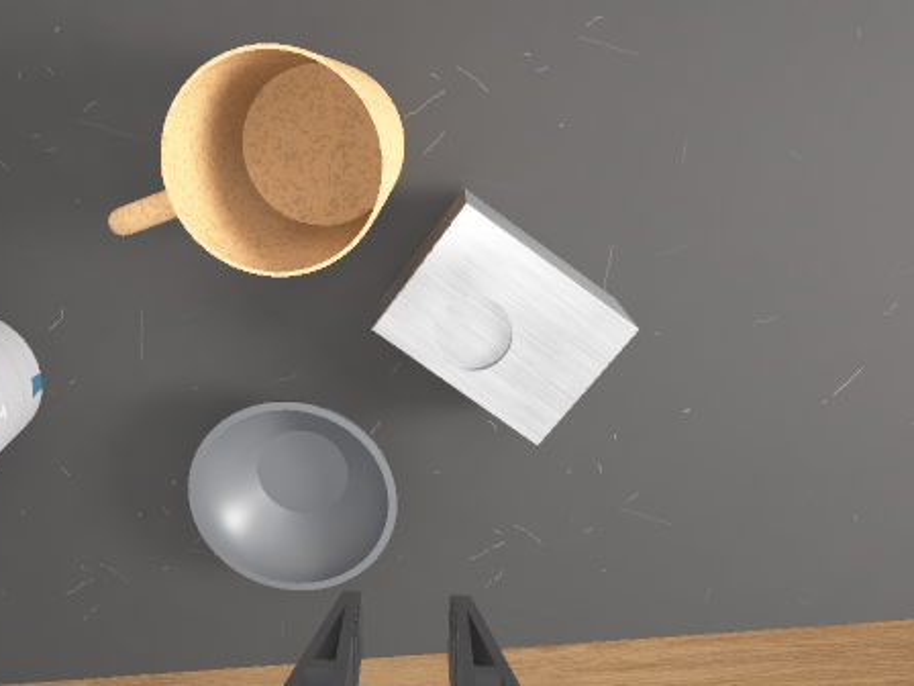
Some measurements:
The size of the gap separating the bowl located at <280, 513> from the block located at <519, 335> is 1.8 inches.
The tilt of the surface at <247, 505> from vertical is 51 degrees.
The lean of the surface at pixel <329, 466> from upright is 90 degrees.
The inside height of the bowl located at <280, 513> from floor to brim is 1.0 inches.
